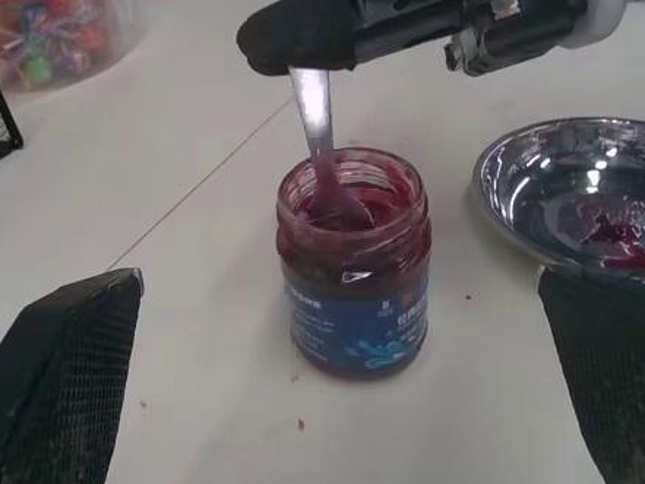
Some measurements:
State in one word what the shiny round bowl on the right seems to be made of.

Metal

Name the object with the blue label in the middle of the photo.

A glass jar

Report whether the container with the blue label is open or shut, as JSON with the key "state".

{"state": "open"}

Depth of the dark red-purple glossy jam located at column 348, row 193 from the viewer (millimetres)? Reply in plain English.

214 mm or so.

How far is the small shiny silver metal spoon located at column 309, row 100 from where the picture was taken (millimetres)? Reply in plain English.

193 mm from the camera.

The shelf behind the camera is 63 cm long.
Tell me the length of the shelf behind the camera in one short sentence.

The shelf behind the camera is 63 cm long.

